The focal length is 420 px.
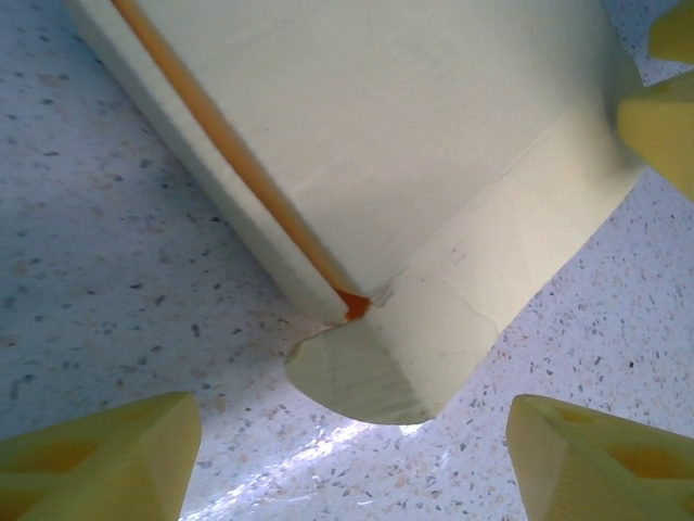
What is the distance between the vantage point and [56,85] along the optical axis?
121 mm

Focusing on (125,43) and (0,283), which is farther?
(0,283)

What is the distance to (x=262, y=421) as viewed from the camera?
0.456ft

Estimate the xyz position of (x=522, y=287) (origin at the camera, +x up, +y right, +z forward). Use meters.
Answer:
(-0.008, 0.054, 0.129)

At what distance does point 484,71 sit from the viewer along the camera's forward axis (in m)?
0.127

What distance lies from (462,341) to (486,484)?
0.095 metres

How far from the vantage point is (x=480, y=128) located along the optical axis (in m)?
0.124

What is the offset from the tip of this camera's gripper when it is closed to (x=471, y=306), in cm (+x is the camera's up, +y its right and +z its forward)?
(2.1, 3.4, 2.6)

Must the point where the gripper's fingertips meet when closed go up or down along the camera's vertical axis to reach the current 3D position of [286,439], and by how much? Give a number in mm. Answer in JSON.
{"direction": "down", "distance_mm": 26}

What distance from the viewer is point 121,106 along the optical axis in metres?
0.127

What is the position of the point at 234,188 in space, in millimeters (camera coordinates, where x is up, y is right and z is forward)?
(16, -26, 97)

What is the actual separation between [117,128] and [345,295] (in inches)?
3.42

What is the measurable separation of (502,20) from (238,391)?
14.5cm

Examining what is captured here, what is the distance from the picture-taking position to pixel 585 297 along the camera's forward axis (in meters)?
0.205

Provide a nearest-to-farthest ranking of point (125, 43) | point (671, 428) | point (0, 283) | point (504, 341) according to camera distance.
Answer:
point (125, 43), point (0, 283), point (504, 341), point (671, 428)

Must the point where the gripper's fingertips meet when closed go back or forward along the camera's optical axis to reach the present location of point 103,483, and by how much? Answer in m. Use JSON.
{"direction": "back", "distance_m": 0.034}

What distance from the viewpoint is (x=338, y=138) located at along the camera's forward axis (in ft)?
0.347

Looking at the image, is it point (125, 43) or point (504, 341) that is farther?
point (504, 341)

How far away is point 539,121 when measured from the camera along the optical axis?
0.440 ft

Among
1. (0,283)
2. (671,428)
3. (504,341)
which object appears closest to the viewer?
(0,283)

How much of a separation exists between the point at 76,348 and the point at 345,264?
0.082 metres

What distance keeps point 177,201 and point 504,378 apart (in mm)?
149

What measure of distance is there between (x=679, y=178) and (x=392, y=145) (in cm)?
9.1

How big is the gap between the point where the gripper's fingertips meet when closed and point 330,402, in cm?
1.9

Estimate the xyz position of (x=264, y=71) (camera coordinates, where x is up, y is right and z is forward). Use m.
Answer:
(0.045, -0.020, 0.099)

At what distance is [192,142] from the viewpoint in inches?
3.71
